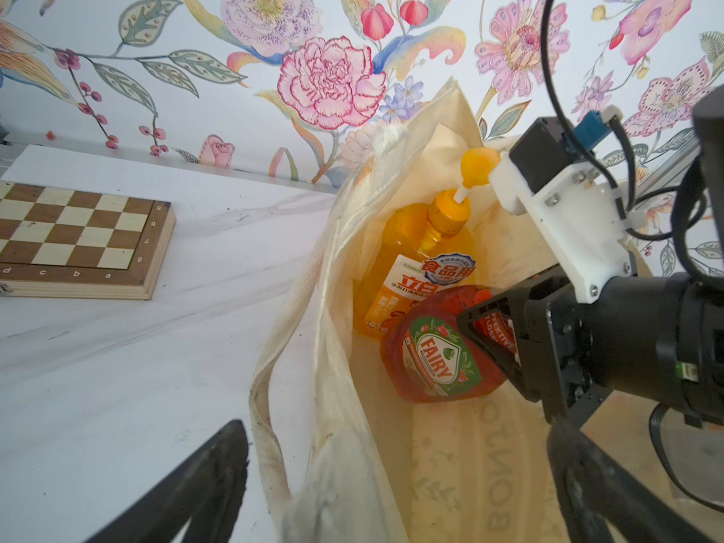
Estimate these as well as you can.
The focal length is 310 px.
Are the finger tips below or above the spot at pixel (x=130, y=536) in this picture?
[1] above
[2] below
[1]
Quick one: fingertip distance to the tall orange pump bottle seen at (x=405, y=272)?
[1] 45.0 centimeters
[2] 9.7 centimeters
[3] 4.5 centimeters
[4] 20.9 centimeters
[4]
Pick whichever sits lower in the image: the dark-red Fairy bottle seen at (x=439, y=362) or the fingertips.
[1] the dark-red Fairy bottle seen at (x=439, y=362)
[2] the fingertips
[2]
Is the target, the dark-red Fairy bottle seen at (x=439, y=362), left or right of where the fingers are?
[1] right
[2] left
[1]
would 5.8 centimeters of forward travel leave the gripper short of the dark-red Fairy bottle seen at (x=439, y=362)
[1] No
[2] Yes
[2]
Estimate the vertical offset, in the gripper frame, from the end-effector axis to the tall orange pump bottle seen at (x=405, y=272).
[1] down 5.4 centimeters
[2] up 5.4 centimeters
[1]
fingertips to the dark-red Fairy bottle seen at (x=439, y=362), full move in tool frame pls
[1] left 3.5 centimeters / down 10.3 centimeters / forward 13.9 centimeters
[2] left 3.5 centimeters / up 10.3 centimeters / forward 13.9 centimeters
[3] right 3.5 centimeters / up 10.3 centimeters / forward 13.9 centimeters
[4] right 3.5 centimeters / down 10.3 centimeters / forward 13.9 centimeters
[4]
